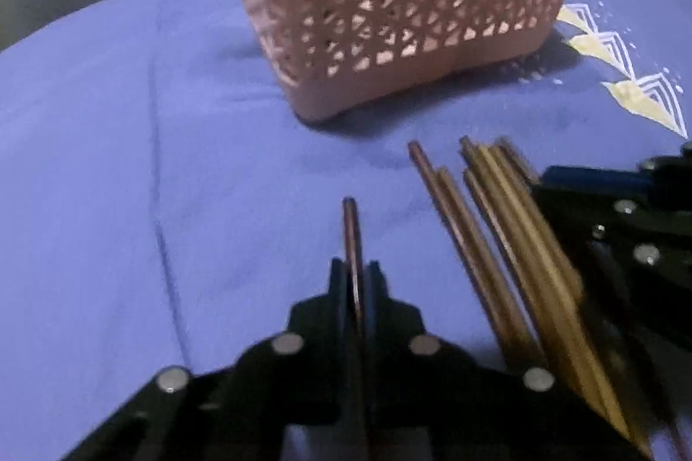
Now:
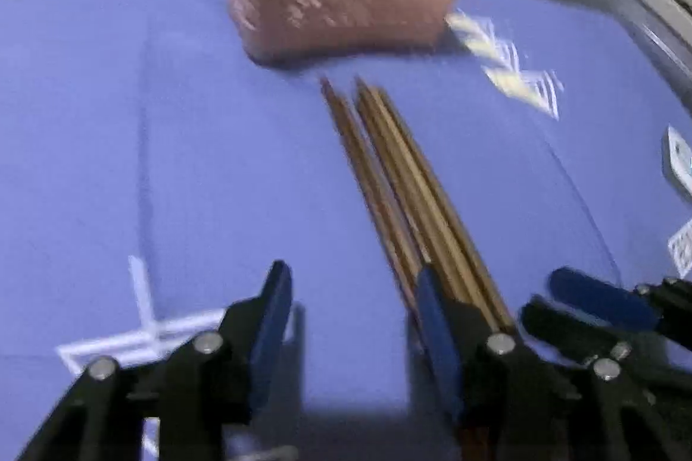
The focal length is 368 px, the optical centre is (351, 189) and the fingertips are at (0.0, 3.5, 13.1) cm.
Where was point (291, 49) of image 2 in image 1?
[350, 96]
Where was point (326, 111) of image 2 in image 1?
[421, 188]
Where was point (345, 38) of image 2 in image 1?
[425, 69]
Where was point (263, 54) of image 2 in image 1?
[312, 110]
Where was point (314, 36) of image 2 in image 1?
[379, 74]
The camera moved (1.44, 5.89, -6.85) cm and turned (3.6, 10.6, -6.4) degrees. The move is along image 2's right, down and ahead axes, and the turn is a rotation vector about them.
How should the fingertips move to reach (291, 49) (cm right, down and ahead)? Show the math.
Match in image 1: (350, 96)
Lens distortion: too large to triangulate
Depth ≈ 22.3 cm
Right of the camera ≈ -3.9 cm
Down from the camera ≈ -9.0 cm
From the fingertips = (right, down, depth) - fingertips = (-3.9, -9.0, 22.3) - (0.0, 3.5, 13.1) = (-3.9, -12.5, 9.2) cm
Between the fingers? no
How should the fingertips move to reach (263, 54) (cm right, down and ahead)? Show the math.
Match in image 1: (312, 110)
Lens distortion: too large to triangulate
Depth ≈ 21.8 cm
Right of the camera ≈ -5.6 cm
Down from the camera ≈ -8.6 cm
From the fingertips = (right, down, depth) - fingertips = (-5.6, -8.6, 21.8) - (0.0, 3.5, 13.1) = (-5.6, -12.1, 8.7) cm
Between the fingers? no
